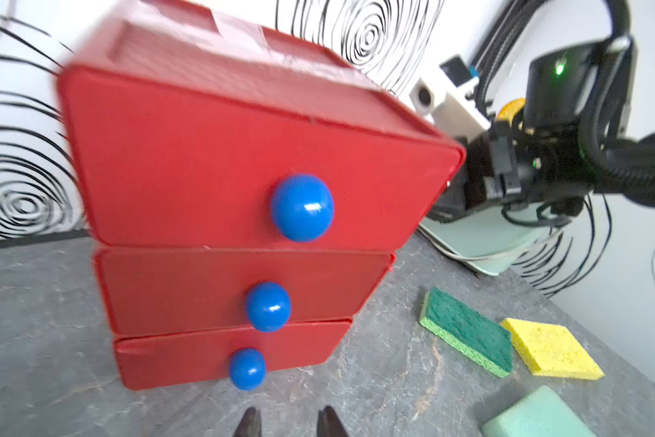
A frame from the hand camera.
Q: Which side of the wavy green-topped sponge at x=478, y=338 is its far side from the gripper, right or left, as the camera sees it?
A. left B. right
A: B
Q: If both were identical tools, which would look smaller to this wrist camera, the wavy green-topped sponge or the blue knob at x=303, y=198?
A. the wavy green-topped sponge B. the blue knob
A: A
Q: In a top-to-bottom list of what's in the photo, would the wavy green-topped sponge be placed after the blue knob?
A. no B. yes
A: B
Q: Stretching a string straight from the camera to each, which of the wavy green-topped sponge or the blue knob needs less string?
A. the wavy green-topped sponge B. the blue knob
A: B
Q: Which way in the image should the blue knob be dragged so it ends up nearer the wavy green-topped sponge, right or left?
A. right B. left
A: A
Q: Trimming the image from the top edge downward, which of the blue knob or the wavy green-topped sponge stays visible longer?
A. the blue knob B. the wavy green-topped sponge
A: B
